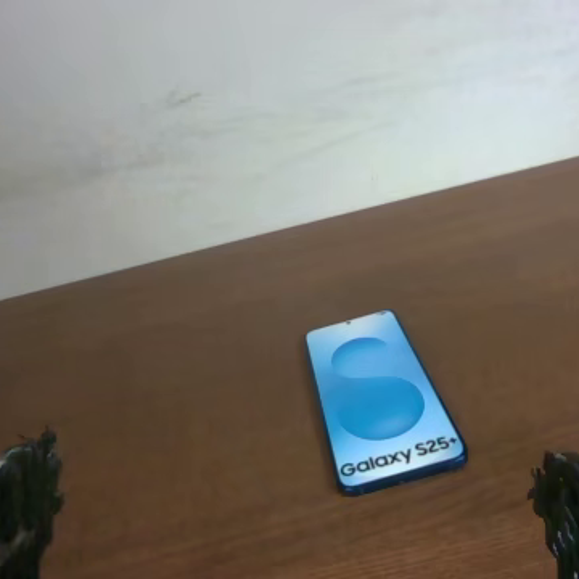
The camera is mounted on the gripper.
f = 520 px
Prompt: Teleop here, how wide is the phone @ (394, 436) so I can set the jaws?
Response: 7.3 cm

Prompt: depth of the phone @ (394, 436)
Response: 31.6 cm

